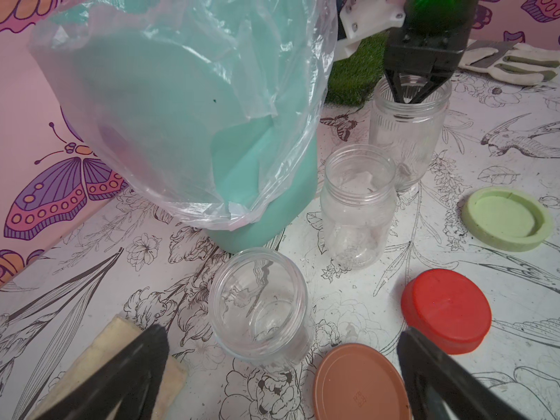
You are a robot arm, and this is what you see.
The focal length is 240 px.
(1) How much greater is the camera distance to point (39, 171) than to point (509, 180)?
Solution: About 9.2 cm further away.
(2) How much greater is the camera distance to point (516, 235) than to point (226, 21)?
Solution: About 14.1 cm further away.
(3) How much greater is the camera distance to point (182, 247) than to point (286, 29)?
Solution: About 20.7 cm further away.
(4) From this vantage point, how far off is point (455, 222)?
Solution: I'd say 29.9 cm.
